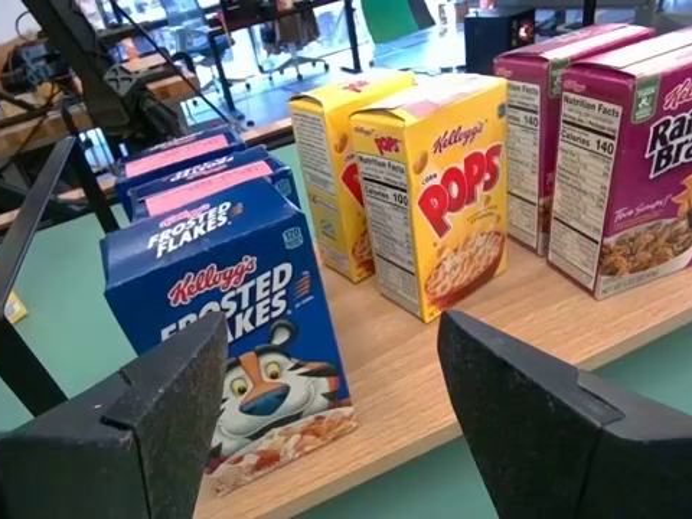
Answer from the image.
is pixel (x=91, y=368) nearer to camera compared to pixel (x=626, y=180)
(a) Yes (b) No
(b)
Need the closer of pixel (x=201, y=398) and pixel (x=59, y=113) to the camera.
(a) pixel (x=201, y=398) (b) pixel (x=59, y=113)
(a)
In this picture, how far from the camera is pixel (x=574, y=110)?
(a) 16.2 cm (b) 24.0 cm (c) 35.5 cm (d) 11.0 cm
(b)
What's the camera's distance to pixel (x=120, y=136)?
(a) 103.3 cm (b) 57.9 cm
(b)
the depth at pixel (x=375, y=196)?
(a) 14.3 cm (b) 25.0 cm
(b)
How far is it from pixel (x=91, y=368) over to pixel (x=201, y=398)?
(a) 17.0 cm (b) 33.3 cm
(b)
